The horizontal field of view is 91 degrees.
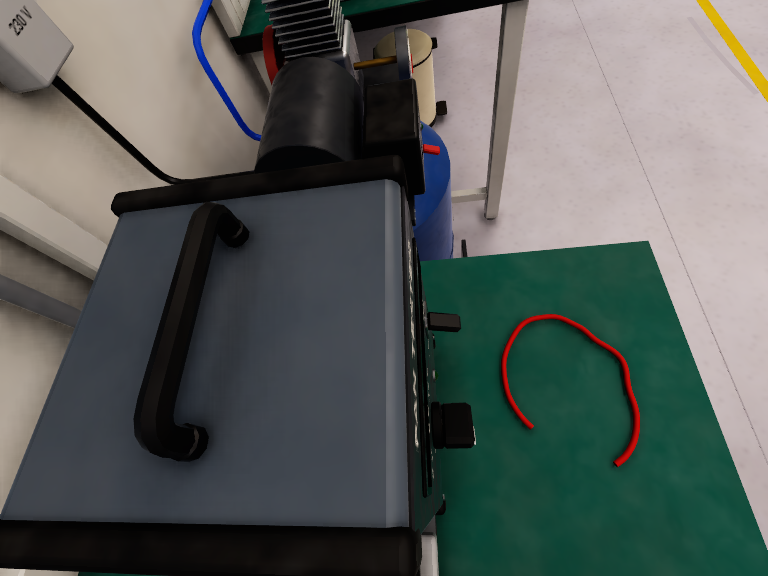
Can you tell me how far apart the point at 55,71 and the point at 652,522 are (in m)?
0.783

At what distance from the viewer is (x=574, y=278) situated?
47.3 cm

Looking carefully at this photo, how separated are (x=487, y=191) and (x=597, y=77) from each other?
3.239 ft

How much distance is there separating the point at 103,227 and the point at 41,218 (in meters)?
0.123

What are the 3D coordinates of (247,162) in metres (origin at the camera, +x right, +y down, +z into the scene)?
(-0.347, -0.319, 0.955)

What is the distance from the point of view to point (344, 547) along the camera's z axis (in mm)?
122

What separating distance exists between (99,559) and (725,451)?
1.631ft

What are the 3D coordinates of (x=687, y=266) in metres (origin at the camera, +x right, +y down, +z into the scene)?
(1.059, -0.075, 1.310)

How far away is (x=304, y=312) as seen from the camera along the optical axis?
169 millimetres

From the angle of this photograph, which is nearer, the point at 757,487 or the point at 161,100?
the point at 161,100

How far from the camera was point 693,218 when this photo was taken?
1.386 m

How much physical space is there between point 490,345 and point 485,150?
1478 mm

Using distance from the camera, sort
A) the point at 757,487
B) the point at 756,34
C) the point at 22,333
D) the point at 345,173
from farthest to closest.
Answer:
the point at 756,34, the point at 757,487, the point at 22,333, the point at 345,173

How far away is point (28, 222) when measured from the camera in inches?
15.62

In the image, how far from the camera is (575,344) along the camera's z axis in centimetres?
43.7

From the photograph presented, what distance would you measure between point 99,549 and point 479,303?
0.419 metres

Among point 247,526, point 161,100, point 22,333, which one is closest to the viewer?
point 247,526

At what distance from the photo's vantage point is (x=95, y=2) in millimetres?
547

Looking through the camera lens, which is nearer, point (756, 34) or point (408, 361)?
point (408, 361)

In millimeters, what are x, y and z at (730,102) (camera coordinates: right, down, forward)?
(1469, -786, 1591)

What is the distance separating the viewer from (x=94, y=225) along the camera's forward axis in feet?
1.696

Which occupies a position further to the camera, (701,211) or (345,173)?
(701,211)

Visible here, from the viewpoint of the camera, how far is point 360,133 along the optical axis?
0.586 m
